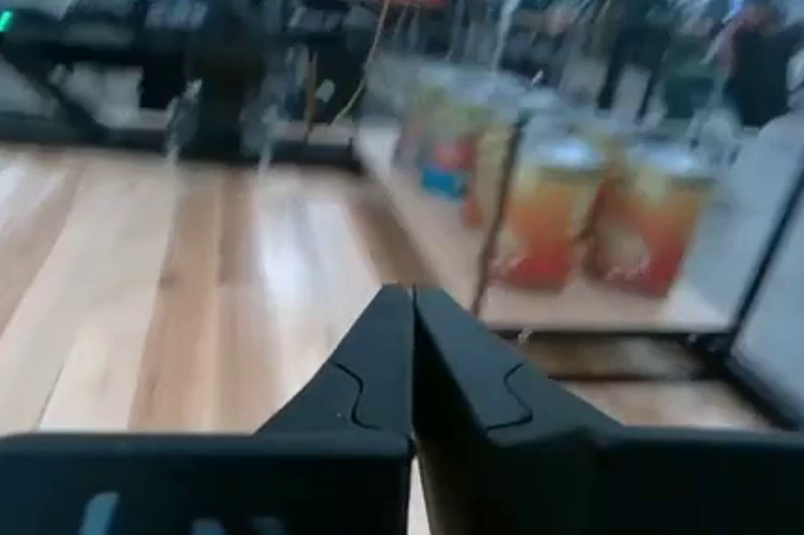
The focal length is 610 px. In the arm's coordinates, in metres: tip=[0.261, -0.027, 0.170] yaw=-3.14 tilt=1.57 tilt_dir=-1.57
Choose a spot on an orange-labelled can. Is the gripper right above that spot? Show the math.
Orange-labelled can: at (652, 204)
Spot straight below the gripper: below the image
Gap right in the image: about 0.210 m
Gap up in the image: about 0.302 m
Image right, in the arm's axes = (cos(yaw), sin(yaw)) = (cos(-3.14), sin(-3.14)) = (-1.000, -0.002)
Image up, in the arm's axes = (-sin(yaw), cos(yaw)) = (0.002, -1.000)
Move = gap right * image right + gap up * image up = 0.210 * (-1.000, -0.002) + 0.302 * (0.002, -1.000) = (-0.209, -0.302) m
New position = tip + move = (0.261, -0.027) + (-0.209, -0.302) = (0.052, -0.329) m
Length of the move = sqrt((-0.209)^2 + (-0.302)^2) = 0.367 m
Lined up (within 0.02 m)? 0.367 >= 0.02, so no
